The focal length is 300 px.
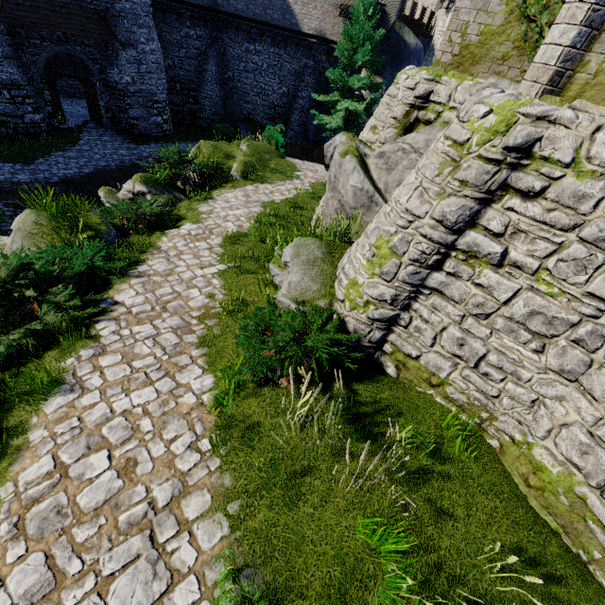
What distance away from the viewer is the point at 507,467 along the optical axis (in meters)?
4.77

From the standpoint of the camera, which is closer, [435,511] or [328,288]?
[435,511]

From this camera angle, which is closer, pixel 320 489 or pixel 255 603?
pixel 255 603

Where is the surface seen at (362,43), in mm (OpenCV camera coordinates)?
(3600, -15561, 18141)

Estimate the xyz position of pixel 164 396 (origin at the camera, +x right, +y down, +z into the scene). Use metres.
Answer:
(-2.10, 1.42, 4.58)

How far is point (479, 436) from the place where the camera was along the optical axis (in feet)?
16.6

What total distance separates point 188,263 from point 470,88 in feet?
25.4

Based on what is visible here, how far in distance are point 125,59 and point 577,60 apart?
1017 inches

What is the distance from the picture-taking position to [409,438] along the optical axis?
4.70m

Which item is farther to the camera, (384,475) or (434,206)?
(434,206)

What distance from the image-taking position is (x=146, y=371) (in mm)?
4906

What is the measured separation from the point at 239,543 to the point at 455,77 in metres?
9.57

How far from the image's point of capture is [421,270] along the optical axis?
491 cm

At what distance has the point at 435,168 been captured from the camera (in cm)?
443

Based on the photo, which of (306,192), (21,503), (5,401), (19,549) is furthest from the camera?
(306,192)

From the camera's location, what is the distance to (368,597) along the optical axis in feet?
10.6

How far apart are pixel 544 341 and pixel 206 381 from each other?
5.11 meters

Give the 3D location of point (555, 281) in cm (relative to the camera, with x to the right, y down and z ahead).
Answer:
(338, -28, 404)

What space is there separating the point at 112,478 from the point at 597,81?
7.50 m

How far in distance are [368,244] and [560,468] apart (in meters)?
4.28

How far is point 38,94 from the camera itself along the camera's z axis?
1880 cm

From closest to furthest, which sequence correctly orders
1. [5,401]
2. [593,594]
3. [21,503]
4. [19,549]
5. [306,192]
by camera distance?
[19,549], [21,503], [593,594], [5,401], [306,192]

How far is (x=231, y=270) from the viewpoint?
794 cm
